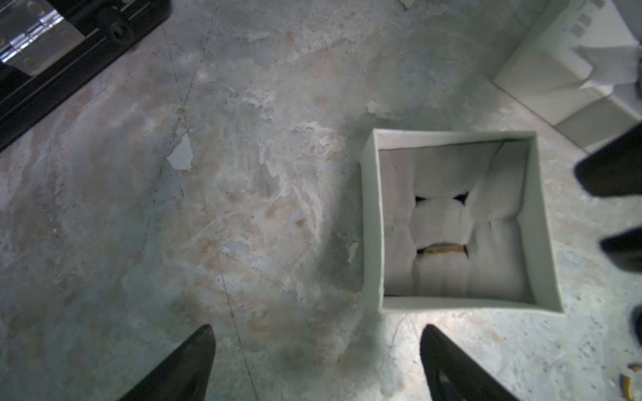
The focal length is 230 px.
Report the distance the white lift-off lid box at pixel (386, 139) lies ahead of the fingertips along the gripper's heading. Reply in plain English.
Along the gripper's pointing direction, the white lift-off lid box at pixel (386, 139) lies ahead of the fingertips by 0.045 m.
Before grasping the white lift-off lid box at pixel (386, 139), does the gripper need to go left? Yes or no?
No.
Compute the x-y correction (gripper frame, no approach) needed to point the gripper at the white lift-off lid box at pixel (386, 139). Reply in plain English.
The alignment correction needed for the white lift-off lid box at pixel (386, 139) in the gripper's frame is 0.033 m right and 0.065 m up.
